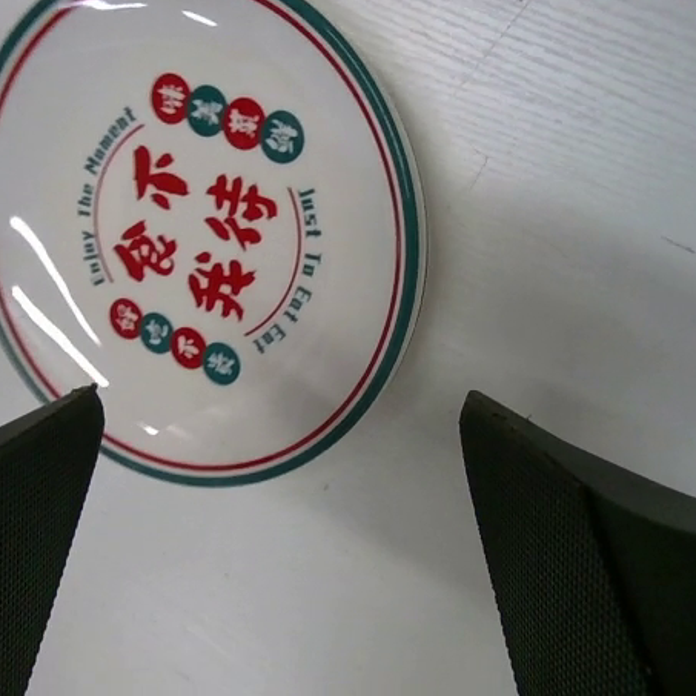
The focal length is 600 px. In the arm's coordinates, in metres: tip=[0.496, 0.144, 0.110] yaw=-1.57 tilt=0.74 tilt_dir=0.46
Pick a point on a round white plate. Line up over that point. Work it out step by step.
Round white plate: pixel (197, 208)
Spot straight below the gripper: (362, 339)
Error right in the image ~ -0.073 m
Error up in the image ~ 0.044 m
Image right, in the arm's axes = (cos(yaw), sin(yaw)) = (cos(-1.57), sin(-1.57)) = (0.001, -1.000)
Image up, in the arm's axes = (-sin(yaw), cos(yaw)) = (1.000, 0.001)
Move = error right * image right + error up * image up = -0.073 * (0.001, -1.000) + 0.044 * (1.000, 0.001) = (0.044, 0.073) m
Goal = tip + move = (0.496, 0.144) + (0.044, 0.073) = (0.540, 0.217) m
Length of the move = sqrt(0.044**2 + 0.073**2) = 0.085 m
Lined up before the move (within 0.02 m)? 0.085 >= 0.02, so no
